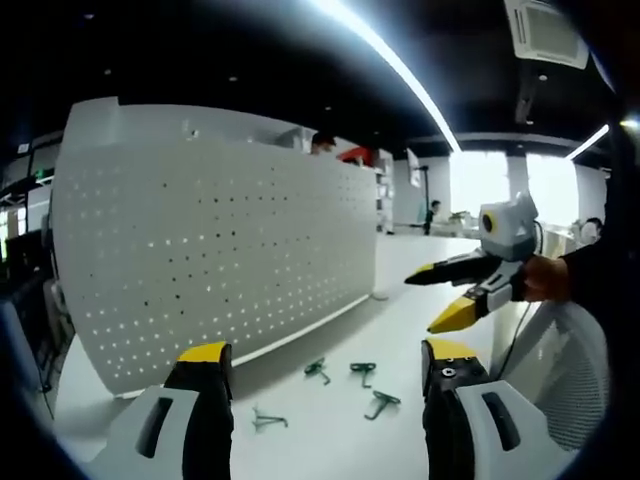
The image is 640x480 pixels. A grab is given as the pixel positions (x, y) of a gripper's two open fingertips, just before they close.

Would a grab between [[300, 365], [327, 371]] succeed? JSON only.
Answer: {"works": true}

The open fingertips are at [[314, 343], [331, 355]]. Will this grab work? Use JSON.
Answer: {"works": false, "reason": "misses"}

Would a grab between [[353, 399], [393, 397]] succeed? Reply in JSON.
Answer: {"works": false, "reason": "slips"}

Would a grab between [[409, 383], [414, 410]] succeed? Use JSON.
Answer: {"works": false, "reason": "misses"}

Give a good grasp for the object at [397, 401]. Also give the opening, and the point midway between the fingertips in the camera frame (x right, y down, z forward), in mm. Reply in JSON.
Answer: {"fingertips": [[365, 392], [407, 408]], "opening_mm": 69, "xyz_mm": [87, 219, 231]}

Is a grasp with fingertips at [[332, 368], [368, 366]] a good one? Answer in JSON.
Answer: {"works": false, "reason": "finger_hits_object"}

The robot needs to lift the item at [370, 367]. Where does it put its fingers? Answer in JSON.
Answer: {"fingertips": [[344, 371], [380, 368]]}

